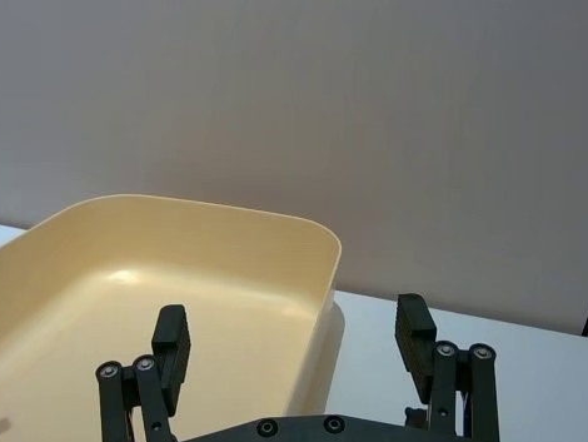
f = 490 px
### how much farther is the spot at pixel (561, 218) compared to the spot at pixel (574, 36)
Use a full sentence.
Along the depth axis, the spot at pixel (561, 218) lies beyond the spot at pixel (574, 36) by 56 mm.

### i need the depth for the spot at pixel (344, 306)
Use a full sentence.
As far as I can tell, the spot at pixel (344, 306) is 443 mm from the camera.

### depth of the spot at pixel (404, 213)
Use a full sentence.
The spot at pixel (404, 213) sits 422 mm from the camera.

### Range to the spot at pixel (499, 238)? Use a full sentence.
The camera sees the spot at pixel (499, 238) at a depth of 407 mm.

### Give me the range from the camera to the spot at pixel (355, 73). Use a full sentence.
From the viewpoint of this photo, the spot at pixel (355, 73) is 381 mm away.

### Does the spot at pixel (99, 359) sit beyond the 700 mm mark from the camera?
no

